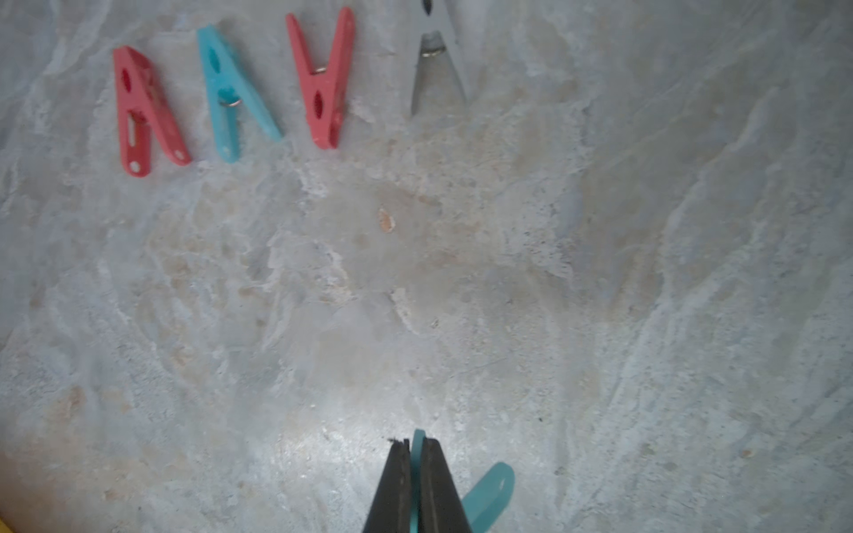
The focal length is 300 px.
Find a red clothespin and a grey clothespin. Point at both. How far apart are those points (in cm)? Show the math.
Red clothespin: pixel (321, 82), depth ≈ 13.5 cm
Grey clothespin: pixel (433, 23), depth ≈ 12.8 cm
Offset in the image plane ≈ 5.4 cm
Depth offset = 13.5 − 12.8 = 0.7 cm
Straight-line distance = √(offset in the image plane² + depth offset²) = √(5.4² + 0.7²) = 5.4 cm
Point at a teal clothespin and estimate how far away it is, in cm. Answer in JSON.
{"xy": [229, 87], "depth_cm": 14.3}
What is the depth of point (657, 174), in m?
0.132
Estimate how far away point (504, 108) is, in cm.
13.7
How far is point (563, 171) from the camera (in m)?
0.137
